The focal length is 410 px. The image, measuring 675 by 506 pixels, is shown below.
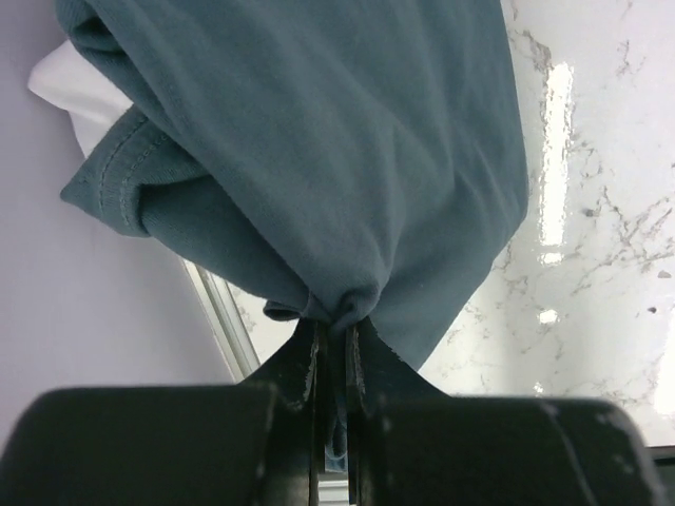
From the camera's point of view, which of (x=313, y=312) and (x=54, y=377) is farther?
(x=54, y=377)

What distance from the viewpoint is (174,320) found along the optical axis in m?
0.363

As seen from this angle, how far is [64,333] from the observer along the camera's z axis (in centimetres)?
25.6

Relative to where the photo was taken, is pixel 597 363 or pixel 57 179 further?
pixel 597 363

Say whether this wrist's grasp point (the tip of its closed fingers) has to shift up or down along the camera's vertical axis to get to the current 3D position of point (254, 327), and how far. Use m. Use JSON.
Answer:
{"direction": "down", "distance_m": 0.047}

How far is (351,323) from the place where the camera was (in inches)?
4.45

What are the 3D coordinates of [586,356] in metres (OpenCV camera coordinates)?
(0.217, 0.091, 0.366)

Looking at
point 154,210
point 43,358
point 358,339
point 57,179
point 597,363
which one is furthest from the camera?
point 597,363

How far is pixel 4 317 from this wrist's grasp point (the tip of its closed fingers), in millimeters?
195

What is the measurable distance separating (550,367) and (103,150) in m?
0.387

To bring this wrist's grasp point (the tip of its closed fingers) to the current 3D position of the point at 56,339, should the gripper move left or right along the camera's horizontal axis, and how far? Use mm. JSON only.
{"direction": "left", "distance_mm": 174}

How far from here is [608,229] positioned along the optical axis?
0.303 m

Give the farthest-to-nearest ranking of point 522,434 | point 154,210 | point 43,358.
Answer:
point 43,358, point 154,210, point 522,434

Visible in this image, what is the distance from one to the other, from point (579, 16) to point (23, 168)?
33.9cm

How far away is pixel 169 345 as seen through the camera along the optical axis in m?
0.353

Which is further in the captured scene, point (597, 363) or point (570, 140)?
point (597, 363)

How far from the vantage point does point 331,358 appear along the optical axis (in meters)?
0.093

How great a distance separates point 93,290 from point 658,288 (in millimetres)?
425

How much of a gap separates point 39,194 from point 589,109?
1.147ft

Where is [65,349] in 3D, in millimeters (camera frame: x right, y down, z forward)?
(-173, 59, 256)

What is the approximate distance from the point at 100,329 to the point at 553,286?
34.2cm

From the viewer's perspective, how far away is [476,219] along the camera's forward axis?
0.207m

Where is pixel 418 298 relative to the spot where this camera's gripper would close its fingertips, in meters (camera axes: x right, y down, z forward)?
(0.035, 0.001, 0.033)

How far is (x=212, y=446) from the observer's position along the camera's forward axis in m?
0.031

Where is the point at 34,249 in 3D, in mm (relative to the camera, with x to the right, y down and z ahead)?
(-184, -3, 243)

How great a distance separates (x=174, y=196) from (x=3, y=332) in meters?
0.171

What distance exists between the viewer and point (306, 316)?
0.389 ft
